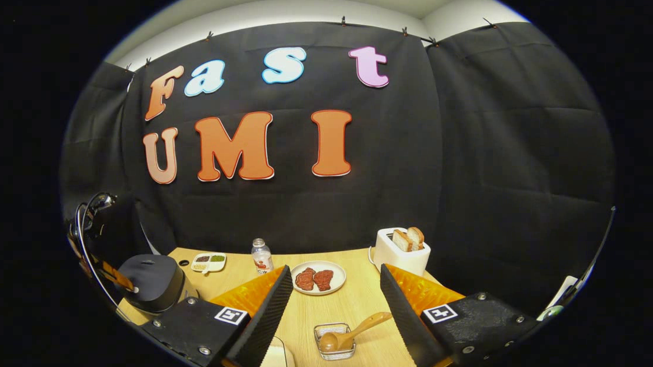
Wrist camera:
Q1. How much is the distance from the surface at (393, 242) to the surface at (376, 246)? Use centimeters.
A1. It comes to 9.0 centimeters.

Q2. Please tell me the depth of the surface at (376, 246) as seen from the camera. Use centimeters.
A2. Maybe 64.4 centimeters.

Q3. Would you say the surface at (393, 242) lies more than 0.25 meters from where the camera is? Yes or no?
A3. Yes.

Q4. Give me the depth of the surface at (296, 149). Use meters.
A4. Close to 0.731 meters.

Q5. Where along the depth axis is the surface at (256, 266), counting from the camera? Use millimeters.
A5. 535 millimeters from the camera.

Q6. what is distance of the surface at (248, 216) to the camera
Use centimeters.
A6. Around 76.3 centimeters.

